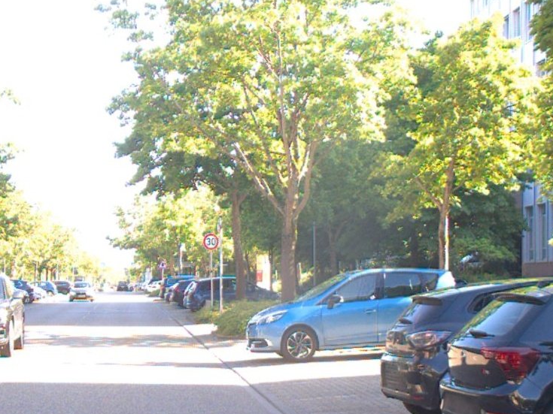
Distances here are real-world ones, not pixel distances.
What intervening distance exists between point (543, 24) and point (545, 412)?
20.6ft

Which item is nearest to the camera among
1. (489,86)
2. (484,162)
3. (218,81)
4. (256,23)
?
(256,23)

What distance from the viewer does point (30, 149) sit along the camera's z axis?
40.3 m

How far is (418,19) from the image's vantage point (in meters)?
34.1

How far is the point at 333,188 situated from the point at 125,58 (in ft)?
61.9

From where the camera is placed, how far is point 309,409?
1497 cm

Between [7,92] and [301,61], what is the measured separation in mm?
11706

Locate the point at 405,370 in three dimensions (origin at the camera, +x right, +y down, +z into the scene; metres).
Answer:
(1.32, 1.61, 12.60)

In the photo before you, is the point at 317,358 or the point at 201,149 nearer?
the point at 317,358

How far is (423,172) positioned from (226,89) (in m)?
7.86

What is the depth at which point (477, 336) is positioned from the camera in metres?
10.2

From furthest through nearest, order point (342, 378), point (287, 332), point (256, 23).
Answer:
point (256, 23) > point (287, 332) > point (342, 378)

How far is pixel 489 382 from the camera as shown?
32.4 feet

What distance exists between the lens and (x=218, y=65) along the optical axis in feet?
122

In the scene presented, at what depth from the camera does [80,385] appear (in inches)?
703

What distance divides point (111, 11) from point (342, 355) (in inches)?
566

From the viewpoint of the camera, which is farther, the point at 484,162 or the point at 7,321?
the point at 484,162

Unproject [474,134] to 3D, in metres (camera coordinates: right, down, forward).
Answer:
(5.62, -1.96, 35.55)

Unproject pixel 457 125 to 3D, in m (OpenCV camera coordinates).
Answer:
(4.63, -2.00, 32.19)

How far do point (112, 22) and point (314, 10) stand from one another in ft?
18.4

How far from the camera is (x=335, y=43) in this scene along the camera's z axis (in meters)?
34.9

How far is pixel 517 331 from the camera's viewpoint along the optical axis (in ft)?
32.1
